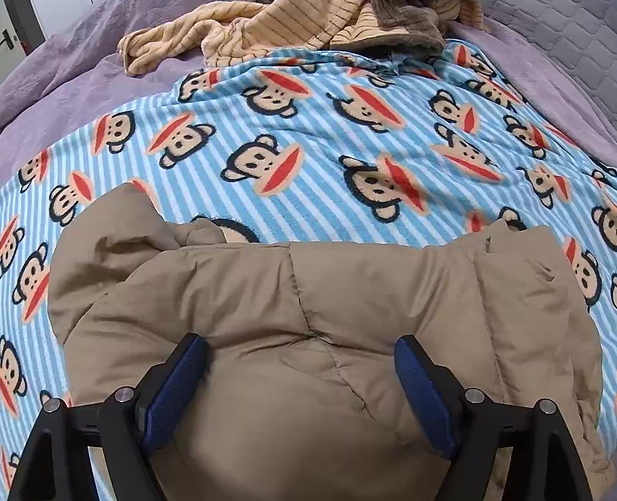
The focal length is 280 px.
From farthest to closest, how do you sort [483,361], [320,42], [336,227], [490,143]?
1. [320,42]
2. [490,143]
3. [336,227]
4. [483,361]

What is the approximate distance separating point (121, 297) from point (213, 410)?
0.208 feet

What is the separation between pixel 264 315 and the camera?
0.112 m

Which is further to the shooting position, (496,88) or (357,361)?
(496,88)

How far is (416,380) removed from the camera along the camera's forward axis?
0.282 feet

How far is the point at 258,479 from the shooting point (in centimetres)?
7.2

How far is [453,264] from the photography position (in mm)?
123

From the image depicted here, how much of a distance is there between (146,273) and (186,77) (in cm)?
34.5

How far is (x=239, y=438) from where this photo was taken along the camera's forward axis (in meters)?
0.082

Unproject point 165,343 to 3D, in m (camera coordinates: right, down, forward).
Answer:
(-0.062, 0.040, 0.106)

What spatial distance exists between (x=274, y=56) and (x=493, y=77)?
1.070ft

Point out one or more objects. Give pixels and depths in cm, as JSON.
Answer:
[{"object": "monkey-print blanket", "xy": [297, 144], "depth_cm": 26.7}, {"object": "tan puffer jacket", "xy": [320, 316], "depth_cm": 11.2}]

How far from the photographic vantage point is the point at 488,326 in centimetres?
10.6

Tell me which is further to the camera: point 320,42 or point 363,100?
point 320,42

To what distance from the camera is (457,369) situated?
0.321ft

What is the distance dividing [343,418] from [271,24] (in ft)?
1.622

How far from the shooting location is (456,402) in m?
0.066

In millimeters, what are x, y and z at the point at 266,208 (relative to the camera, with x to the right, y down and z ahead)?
(-35, -35, 232)
